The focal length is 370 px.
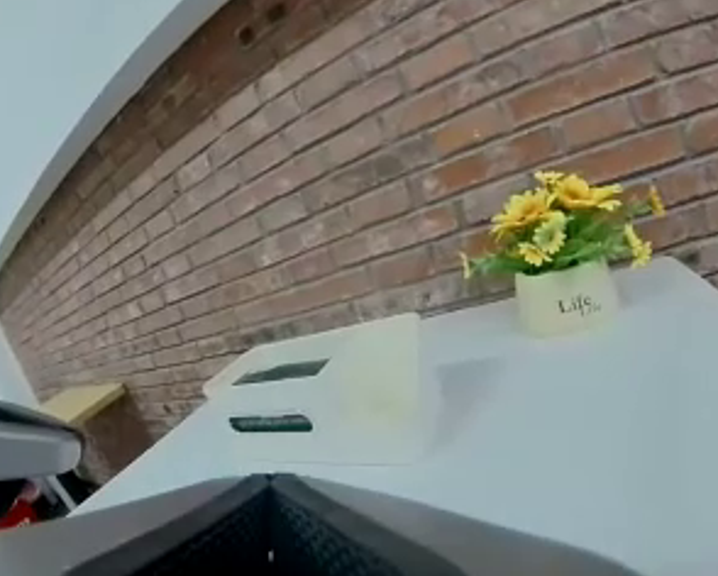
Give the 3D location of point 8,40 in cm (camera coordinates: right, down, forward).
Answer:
(-93.5, -73.7, 64.1)

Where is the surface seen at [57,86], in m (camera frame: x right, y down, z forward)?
(-0.681, -0.497, 0.632)

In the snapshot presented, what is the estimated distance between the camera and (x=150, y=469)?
17.23 inches

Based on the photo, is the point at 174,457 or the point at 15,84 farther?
the point at 15,84

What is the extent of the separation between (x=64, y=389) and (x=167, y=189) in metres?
1.374

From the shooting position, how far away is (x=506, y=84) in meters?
0.516

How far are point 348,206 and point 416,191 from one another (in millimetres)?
124

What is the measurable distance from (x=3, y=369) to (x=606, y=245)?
2725 mm

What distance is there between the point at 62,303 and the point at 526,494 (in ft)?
5.120

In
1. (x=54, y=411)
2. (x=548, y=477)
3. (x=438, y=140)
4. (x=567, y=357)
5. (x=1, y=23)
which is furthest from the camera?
(x=54, y=411)

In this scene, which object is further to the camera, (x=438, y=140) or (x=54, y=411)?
(x=54, y=411)

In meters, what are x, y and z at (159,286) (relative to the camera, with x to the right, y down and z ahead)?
(-0.531, -0.007, 0.899)

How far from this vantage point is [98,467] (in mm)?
1576

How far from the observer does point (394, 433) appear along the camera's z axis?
0.320 m

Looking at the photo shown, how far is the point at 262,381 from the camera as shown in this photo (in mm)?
355

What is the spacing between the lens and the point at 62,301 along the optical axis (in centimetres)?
114.4

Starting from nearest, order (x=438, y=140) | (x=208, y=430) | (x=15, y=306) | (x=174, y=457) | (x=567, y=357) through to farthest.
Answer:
(x=567, y=357)
(x=174, y=457)
(x=208, y=430)
(x=438, y=140)
(x=15, y=306)

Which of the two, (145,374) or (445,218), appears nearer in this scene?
(445,218)

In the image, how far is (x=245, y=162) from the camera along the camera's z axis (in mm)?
698

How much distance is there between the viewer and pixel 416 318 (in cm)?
37.8

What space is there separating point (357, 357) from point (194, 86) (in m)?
0.682

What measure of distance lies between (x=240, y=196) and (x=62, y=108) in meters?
0.503

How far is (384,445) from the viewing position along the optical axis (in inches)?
12.63
